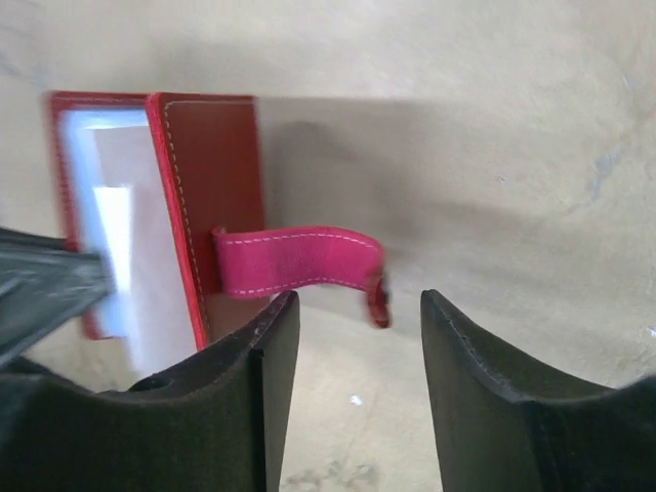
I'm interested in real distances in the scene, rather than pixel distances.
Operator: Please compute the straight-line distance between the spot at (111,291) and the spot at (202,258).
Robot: about 5.6 centimeters
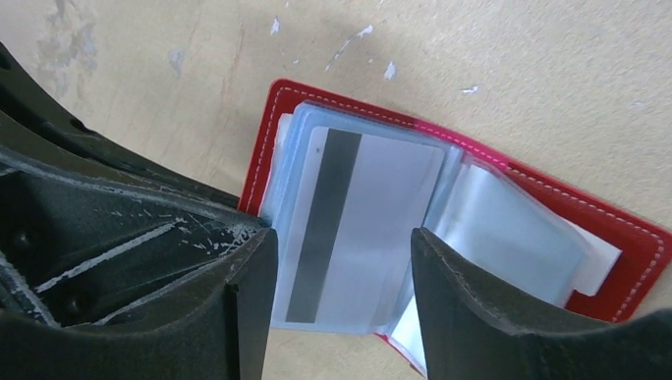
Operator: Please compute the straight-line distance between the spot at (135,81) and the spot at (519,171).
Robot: about 25.8 centimeters
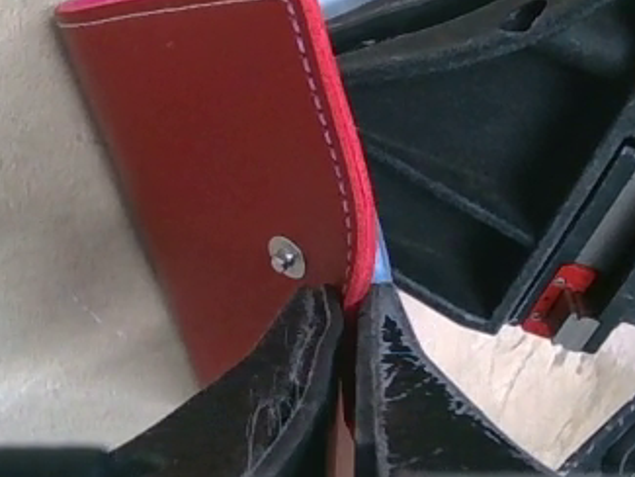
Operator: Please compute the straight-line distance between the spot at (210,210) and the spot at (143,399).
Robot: about 6.3 centimeters
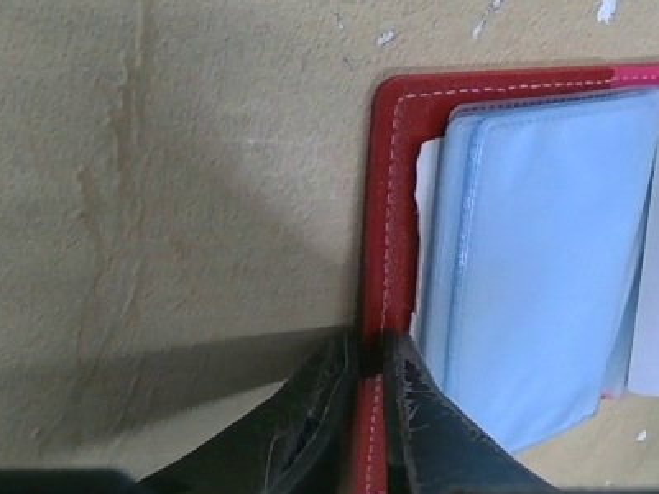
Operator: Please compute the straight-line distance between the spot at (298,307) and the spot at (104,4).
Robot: about 6.7 centimeters
